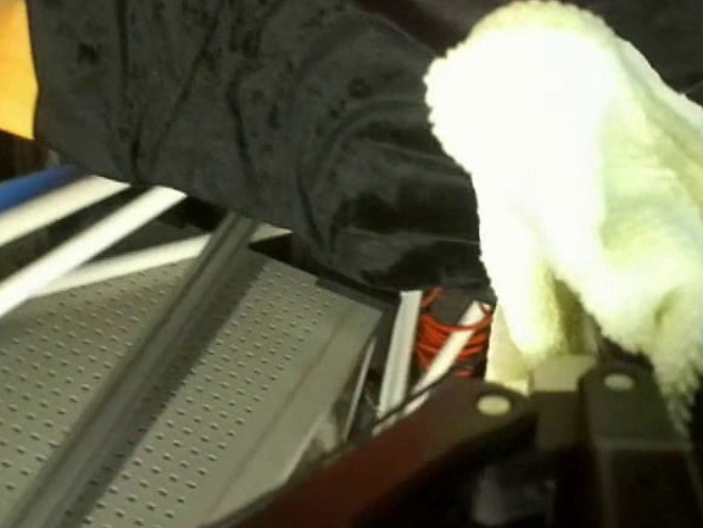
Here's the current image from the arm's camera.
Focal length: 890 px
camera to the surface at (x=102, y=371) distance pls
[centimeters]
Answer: 130.8 centimeters
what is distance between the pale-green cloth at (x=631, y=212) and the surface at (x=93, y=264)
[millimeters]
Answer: 1376 millimeters
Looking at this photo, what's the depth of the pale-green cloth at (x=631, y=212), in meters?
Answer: 0.143 meters
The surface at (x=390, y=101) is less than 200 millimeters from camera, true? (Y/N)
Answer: N
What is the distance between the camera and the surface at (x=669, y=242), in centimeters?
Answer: 13.9 centimeters
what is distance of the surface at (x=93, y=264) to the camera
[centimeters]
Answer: 144.7 centimeters
